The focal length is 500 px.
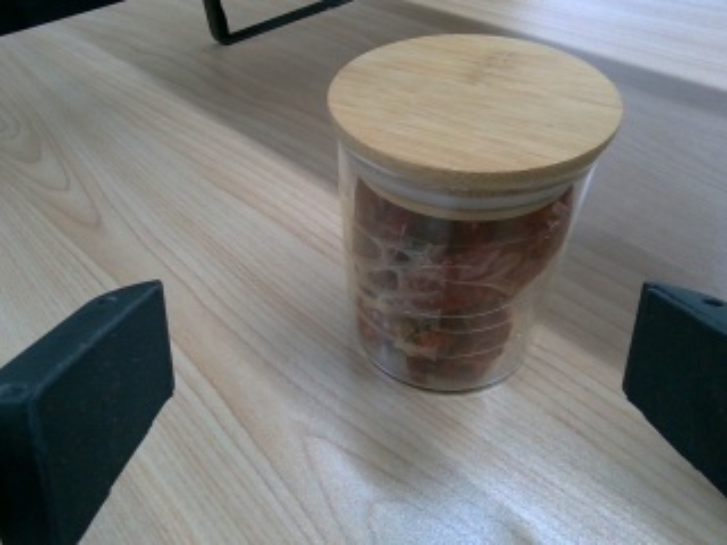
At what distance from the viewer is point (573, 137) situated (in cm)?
9.6

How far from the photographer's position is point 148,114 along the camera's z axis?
28.0cm

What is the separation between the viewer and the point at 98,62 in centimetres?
33.8

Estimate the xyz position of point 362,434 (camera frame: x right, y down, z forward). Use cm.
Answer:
(0.0, 4.6, 13.9)

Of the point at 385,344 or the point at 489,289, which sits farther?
the point at 385,344

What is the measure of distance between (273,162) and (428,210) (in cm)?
15.6

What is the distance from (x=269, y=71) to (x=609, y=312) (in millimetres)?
250

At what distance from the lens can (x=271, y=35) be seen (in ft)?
1.189

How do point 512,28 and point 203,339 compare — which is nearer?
point 203,339

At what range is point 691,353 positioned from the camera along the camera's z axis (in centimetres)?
7.8

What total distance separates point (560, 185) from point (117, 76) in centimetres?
32.1

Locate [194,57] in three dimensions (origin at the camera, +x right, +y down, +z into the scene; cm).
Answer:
(-11.6, -14.7, 33.5)

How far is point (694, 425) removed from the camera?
7.8cm

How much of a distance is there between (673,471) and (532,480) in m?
0.036

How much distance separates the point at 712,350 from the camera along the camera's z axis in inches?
2.93

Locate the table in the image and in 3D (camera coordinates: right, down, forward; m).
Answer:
(101, 171), at (-0.131, -0.050, 0.242)

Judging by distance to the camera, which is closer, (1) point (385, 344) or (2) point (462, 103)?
(2) point (462, 103)

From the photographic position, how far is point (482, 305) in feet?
0.390
